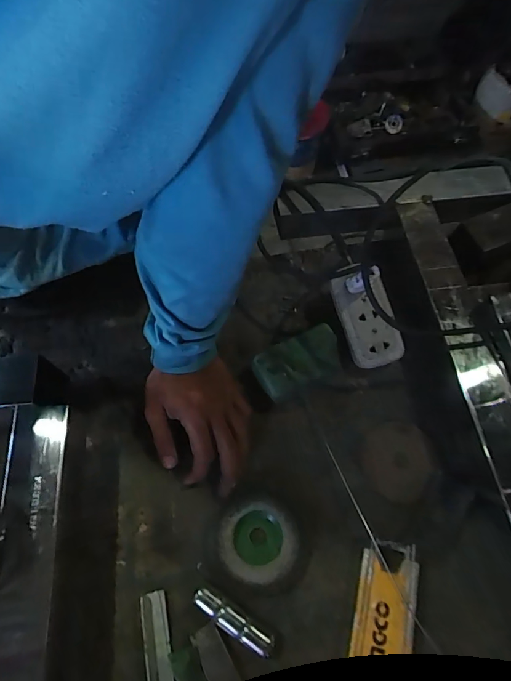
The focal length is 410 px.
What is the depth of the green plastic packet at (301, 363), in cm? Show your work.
Endpoints: (259, 384), (337, 340)
Real size ~ 10.1 cm
Apparent size = sqrt((337 - 259)**2 + (384 - 340)**2) = 90 px
Distance from the camera = focal length * real size / apparent size = 410 * 10.1 / 90 = 46.0 cm
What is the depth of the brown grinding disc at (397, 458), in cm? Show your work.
Endpoints: (398, 423), (398, 503)
Real size ~ 8.5 cm
Apparent size = 503 - 423 = 80 px
Distance from the camera = focal length * real size / apparent size = 410 * 8.5 / 80 = 43.6 cm
